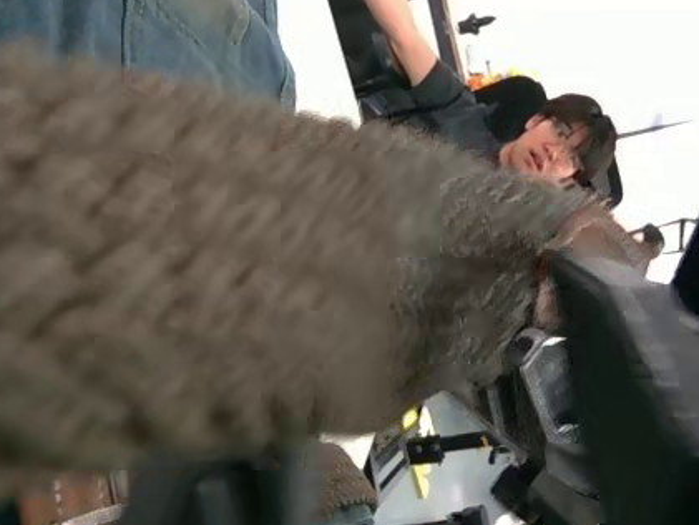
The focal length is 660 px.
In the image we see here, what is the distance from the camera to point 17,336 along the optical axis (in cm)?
6.7

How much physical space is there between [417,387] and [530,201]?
0.04m

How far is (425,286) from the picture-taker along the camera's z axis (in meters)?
0.10

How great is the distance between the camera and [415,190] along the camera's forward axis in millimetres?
96

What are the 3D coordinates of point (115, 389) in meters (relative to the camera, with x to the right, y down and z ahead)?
(-0.024, 0.013, 0.070)

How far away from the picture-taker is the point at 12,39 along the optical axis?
208mm

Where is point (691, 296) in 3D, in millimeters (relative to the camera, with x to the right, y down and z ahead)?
(93, 9, 173)

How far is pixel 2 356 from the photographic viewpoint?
0.217 ft

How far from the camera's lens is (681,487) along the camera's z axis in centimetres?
6.1

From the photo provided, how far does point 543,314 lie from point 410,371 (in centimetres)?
3.4

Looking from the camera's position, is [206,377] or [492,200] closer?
[206,377]

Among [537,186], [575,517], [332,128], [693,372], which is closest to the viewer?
[693,372]

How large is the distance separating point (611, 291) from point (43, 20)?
8.48 inches

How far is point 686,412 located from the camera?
0.205ft

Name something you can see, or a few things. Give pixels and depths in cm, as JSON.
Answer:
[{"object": "woven strap", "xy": [105, 264], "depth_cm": 7.1}, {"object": "person", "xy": [547, 148], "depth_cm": 110.5}]

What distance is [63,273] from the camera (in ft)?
0.23

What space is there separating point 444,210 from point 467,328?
21mm

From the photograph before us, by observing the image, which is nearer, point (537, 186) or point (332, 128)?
point (332, 128)
